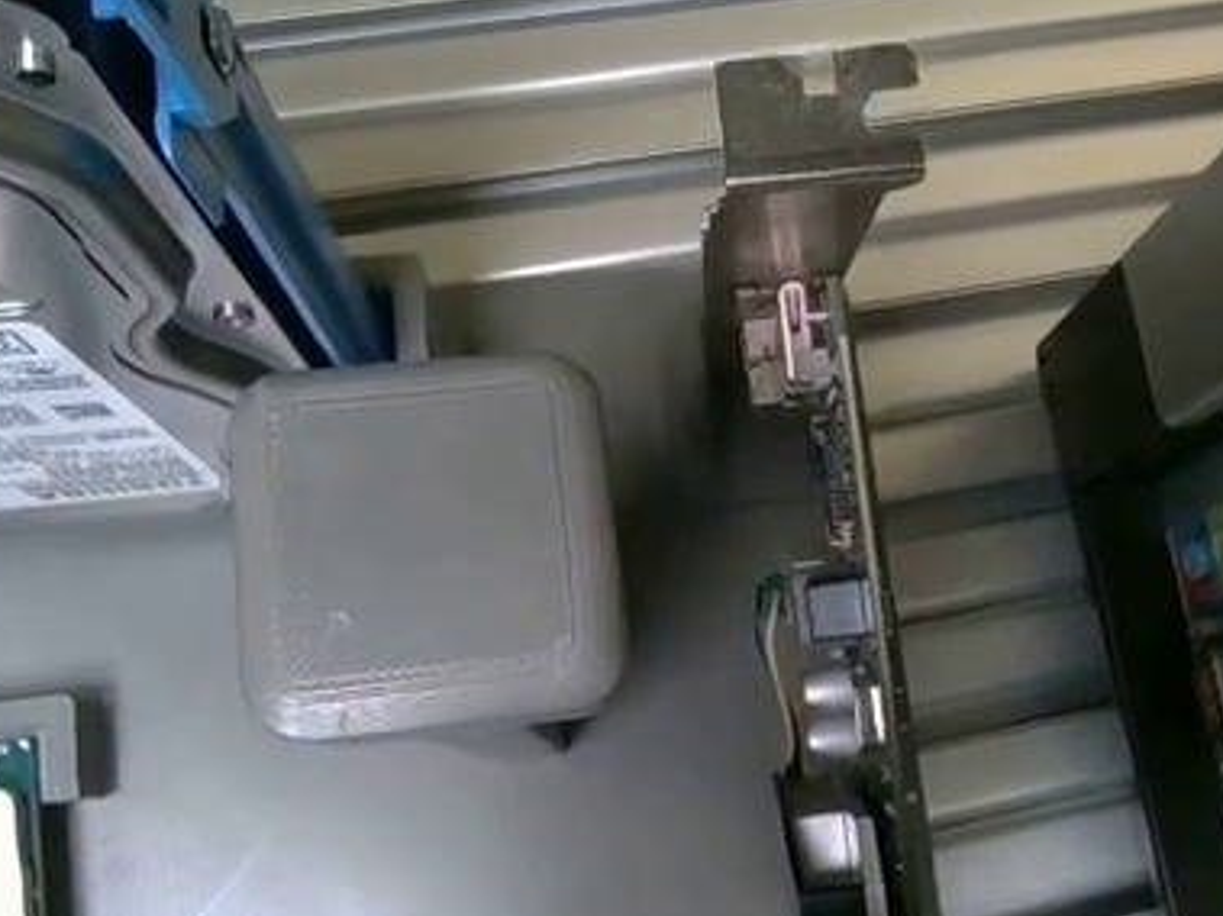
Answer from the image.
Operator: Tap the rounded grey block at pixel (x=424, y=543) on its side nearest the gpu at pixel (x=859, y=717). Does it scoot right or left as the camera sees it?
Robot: left
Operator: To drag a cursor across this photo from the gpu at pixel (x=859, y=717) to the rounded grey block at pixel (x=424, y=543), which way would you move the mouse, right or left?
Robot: left
